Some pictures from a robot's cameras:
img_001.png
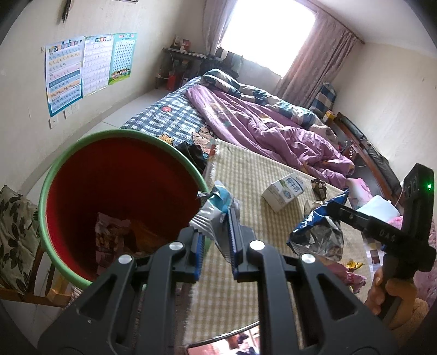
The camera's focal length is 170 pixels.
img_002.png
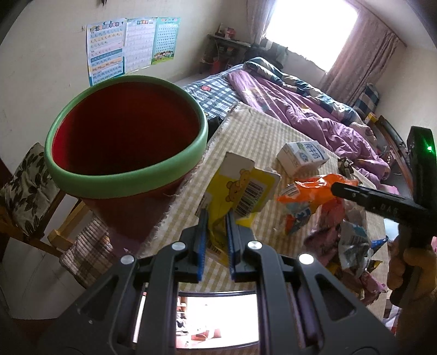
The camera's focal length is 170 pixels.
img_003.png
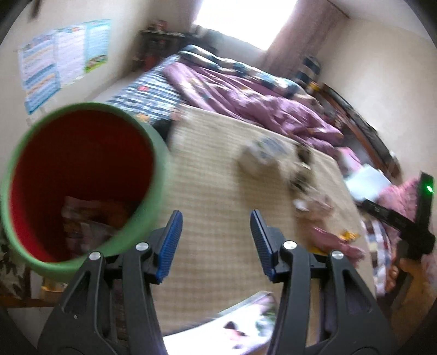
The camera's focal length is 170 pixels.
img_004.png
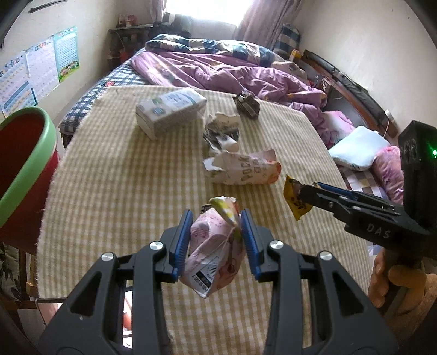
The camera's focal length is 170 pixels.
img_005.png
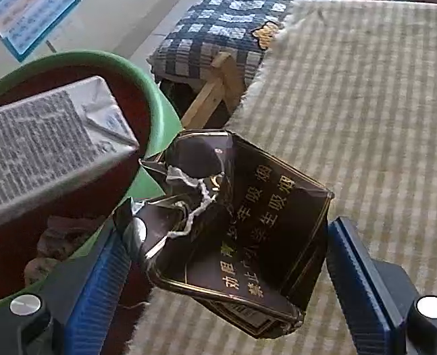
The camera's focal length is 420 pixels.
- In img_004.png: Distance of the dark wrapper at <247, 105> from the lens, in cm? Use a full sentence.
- The range from the camera to the dark wrapper at <247, 105> is 31.7 centimeters.
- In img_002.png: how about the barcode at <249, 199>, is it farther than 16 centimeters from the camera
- No
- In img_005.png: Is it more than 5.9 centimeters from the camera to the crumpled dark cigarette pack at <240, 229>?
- Yes
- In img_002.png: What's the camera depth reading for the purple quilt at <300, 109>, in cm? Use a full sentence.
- Judging by eye, the purple quilt at <300, 109> is 126.1 centimeters from the camera.
